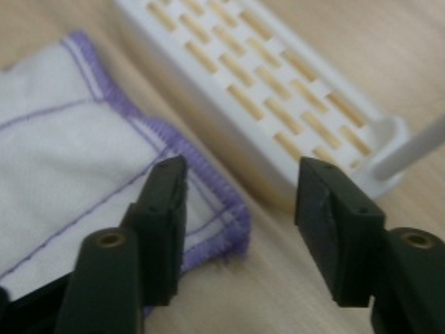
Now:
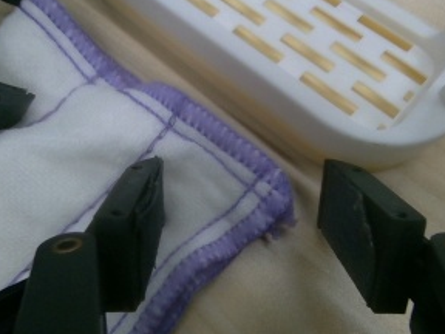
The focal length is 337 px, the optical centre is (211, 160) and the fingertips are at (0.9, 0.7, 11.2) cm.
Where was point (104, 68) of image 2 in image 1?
[112, 97]
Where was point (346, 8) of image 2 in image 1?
[319, 85]
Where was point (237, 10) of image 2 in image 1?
[232, 71]
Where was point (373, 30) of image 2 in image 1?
[337, 106]
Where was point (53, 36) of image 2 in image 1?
[79, 63]
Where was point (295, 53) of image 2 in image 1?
[273, 115]
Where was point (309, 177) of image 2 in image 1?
[270, 216]
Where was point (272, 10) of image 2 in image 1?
[261, 76]
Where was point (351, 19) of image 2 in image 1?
[321, 95]
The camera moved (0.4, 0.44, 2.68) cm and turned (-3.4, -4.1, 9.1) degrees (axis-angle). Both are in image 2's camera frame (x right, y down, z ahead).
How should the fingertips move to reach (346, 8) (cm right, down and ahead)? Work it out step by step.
In image 1: (319, 85)
Lens distortion: small
Without the rotation = (319, 85) rotated by (3.4, 4.1, -9.1) degrees = (333, 43)
Parallax in y = 43 − 8 = 35 px
Pixels from centre = 43 − 160 = -117 px
Depth = (focal length × move down − pixels from centre × move ahead) ÷ parallax = (337 × 0.44 − (-117) × 2.68) ÷ 35 = (148.28 − (-313.56)) ÷ 35 = 461.84 ÷ 35 = 13.2 cm
Right of the camera = (x − centre x) × depth ÷ focal length = (346 − 211) × 13.2 ÷ 337 = 5.3 cm
Down from the camera = (y − centre y) × depth ÷ focal length = (8 − 160) × 13.2 ÷ 337 = -6.0 cm
Offset = (right, down, depth) − fingertips = (5.3, -6.0, 13.2) − (0.9, 0.7, 11.2) = (4.4, -6.7, 2.0) cm
Between the fingers? no
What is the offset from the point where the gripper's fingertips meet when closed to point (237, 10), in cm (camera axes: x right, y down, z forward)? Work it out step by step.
In image 1: (232, 71)
Lens distortion: small
Without the rotation = (232, 71) rotated by (3.4, 4.1, -9.1) degrees = (241, 45)
Parallax in y = 45 − 10 = 35 px
Pixels from centre = 45 − 160 = -115 px
Depth = (focal length × move down − pixels from centre × move ahead) ÷ parallax = (337 × 0.44 − (-115) × 2.68) ÷ 35 = (148.28 − (-308.2)) ÷ 35 = 456.48 ÷ 35 = 13.0 cm
Right of the camera = (x − centre x) × depth ÷ focal length = (237 − 211) × 13.0 ÷ 337 = 1.0 cm
Down from the camera = (y − centre y) × depth ÷ focal length = (10 − 160) × 13.0 ÷ 337 = -5.8 cm
Offset = (right, down, depth) − fingertips = (1.0, -5.8, 13.0) − (0.9, 0.7, 11.2) = (0.1, -6.5, 1.8) cm
Between the fingers? no
